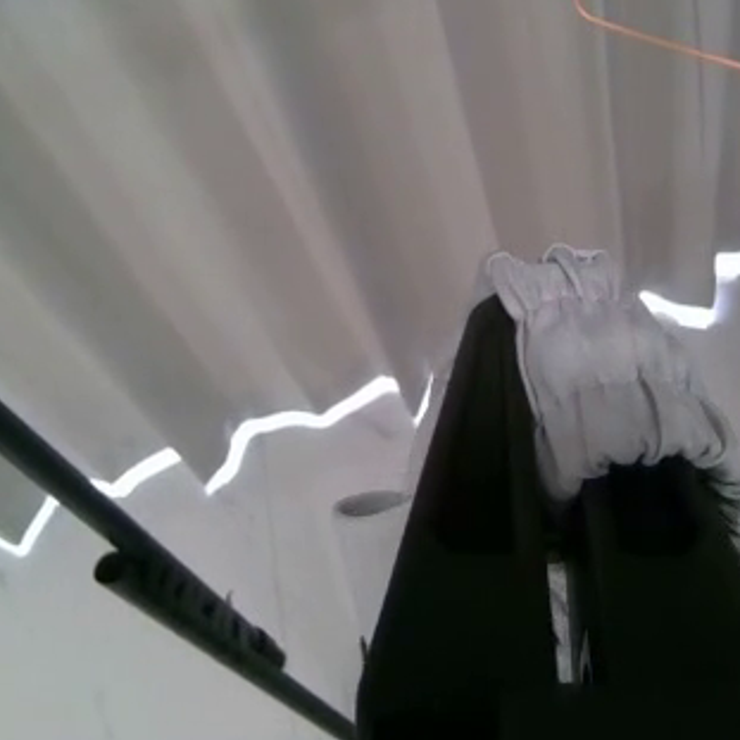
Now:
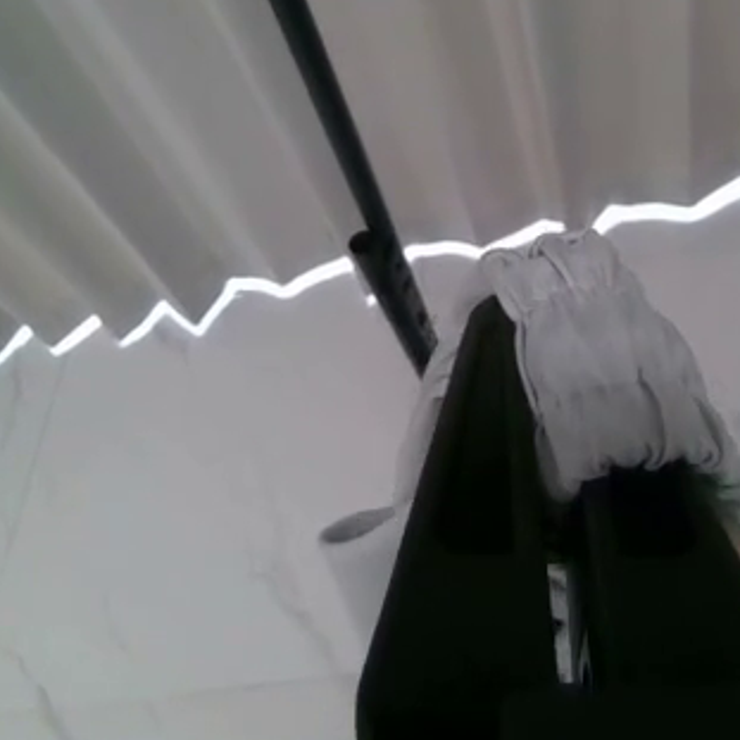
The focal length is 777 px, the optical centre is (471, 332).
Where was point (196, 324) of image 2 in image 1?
[17, 545]
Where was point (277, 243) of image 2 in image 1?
[96, 450]
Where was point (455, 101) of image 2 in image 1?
[262, 288]
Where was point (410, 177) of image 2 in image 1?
[230, 364]
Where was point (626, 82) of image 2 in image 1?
[435, 246]
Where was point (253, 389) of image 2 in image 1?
[85, 619]
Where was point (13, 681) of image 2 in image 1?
out of view
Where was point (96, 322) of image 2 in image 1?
out of view
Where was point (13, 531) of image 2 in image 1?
out of view
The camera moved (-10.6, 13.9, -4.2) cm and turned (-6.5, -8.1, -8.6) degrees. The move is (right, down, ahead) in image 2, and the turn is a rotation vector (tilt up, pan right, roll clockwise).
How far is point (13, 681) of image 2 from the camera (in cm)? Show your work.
Same point in image 1: out of view, so can't triangulate
Depth ≈ 126.3 cm
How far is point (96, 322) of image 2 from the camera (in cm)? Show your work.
Same point in image 1: out of view, so can't triangulate
Depth ≈ 162.4 cm
